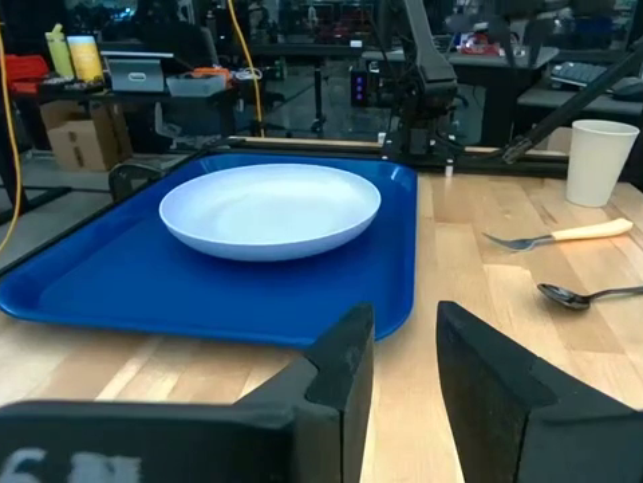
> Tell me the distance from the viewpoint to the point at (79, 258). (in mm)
464 millimeters
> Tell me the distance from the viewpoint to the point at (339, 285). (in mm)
413 millimeters
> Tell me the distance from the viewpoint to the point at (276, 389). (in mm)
63 millimeters
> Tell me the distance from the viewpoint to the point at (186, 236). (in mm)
434 millimeters
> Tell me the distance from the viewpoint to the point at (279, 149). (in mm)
826 millimeters
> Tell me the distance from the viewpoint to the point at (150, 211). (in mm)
576 millimeters
